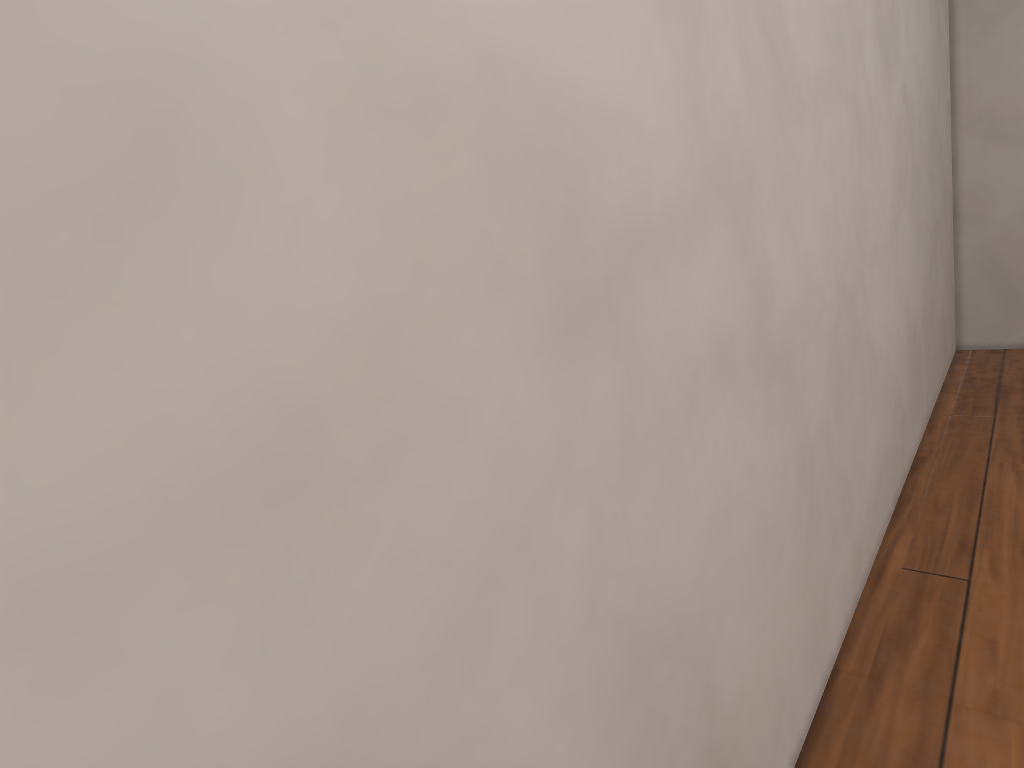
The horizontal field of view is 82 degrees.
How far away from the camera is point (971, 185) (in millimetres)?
2692

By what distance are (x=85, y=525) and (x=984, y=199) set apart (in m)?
3.49

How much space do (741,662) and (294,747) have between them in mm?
678

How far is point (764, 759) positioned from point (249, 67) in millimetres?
1059

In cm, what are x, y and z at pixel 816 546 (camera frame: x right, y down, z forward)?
(56.1, 29.9, 107.8)

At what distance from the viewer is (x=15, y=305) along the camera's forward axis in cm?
23.0

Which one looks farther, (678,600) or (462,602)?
(678,600)

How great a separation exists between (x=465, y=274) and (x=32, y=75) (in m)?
0.24

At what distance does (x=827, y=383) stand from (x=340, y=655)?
1069 millimetres

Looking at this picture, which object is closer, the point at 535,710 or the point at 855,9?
the point at 535,710

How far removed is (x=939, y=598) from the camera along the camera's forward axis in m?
1.30

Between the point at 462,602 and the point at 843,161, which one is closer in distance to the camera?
the point at 462,602

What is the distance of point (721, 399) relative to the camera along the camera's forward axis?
0.75 metres

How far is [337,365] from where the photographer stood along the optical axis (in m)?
0.34

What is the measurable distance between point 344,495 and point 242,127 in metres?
0.20

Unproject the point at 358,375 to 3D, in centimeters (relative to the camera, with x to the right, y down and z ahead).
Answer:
(-9.1, -0.5, 34.6)

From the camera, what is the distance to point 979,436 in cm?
199.4

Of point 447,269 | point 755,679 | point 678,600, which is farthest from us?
point 755,679

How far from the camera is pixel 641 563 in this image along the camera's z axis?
0.60m

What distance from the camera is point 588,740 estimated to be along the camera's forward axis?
529 mm

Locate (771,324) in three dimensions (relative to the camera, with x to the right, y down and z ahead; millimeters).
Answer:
(392, -90, 885)

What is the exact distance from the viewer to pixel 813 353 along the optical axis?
1053mm

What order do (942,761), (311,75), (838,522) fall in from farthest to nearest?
1. (838,522)
2. (942,761)
3. (311,75)
